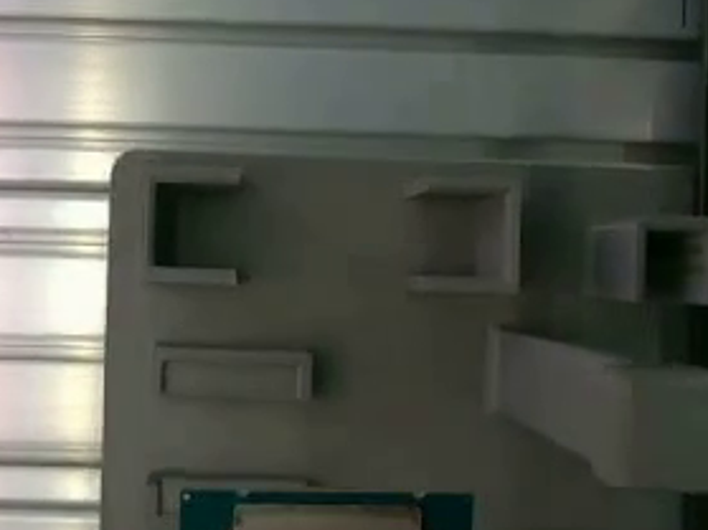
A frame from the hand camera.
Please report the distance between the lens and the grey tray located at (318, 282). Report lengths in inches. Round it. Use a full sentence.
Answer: The grey tray located at (318, 282) sits 15 inches from the camera.
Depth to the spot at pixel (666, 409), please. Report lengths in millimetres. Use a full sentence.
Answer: The distance from the camera to the spot at pixel (666, 409) is 241 millimetres.
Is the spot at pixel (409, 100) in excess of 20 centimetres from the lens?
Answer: Yep.
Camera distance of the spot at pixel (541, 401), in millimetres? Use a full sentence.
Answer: The spot at pixel (541, 401) sits 322 millimetres from the camera.
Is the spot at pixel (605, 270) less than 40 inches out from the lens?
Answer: Yep.
